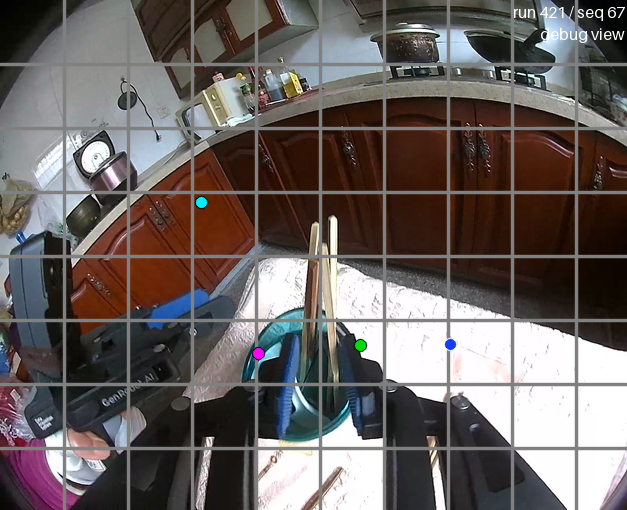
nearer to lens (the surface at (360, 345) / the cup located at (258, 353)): the cup located at (258, 353)
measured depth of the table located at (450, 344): 25.9 centimetres
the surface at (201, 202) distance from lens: 111.7 centimetres
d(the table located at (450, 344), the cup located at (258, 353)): 22.8 centimetres
